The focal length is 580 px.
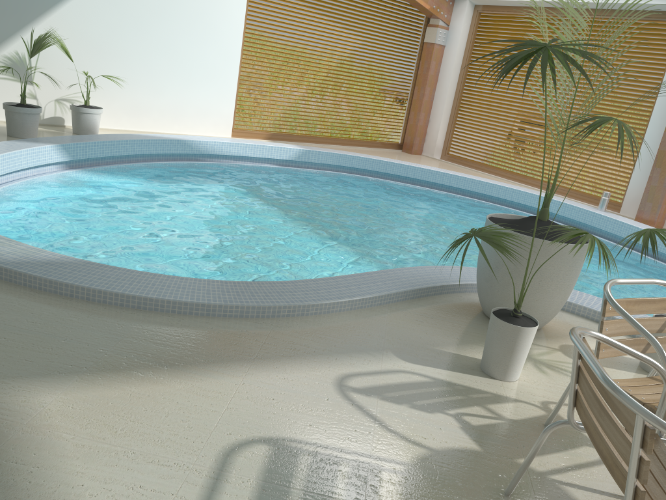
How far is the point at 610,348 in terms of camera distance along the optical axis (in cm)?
247

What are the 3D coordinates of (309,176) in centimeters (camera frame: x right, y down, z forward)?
(-37, -116, 908)

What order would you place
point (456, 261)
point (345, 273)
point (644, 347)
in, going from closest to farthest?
point (644, 347) < point (345, 273) < point (456, 261)

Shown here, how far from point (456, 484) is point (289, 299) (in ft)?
4.99

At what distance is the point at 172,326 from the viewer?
2.98m

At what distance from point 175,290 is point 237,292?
351mm

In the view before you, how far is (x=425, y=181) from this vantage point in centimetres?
989

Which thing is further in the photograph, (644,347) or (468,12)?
(468,12)

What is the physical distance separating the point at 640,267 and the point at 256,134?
20.9 ft

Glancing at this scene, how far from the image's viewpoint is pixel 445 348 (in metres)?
3.29

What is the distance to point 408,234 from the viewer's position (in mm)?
6668

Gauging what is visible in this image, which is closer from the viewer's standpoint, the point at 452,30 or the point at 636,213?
the point at 636,213

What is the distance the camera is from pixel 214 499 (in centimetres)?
189

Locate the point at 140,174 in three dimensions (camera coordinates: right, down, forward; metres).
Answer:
(-2.42, -0.95, 7.25)

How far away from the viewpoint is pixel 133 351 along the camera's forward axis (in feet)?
8.81

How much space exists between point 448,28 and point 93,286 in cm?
1006

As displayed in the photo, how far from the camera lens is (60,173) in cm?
661

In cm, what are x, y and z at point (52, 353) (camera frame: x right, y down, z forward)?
(-124, 46, 255)

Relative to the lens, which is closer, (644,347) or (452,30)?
(644,347)

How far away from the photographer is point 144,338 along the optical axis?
282cm

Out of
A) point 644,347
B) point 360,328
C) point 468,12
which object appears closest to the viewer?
point 644,347

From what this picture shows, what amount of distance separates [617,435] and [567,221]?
7.78m

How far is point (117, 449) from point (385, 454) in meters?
1.00
